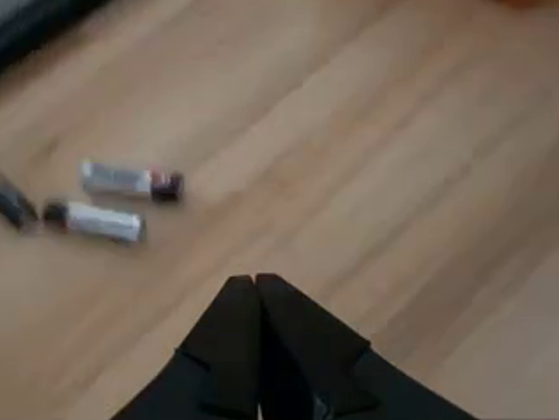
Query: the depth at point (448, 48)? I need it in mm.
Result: Maybe 322 mm.
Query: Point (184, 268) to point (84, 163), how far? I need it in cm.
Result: 8.1 cm
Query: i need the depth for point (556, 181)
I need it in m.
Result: That's 0.282 m.
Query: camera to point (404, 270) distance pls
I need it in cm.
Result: 25.9 cm from the camera.
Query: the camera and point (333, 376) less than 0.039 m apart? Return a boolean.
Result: False
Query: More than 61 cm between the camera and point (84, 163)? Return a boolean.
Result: False
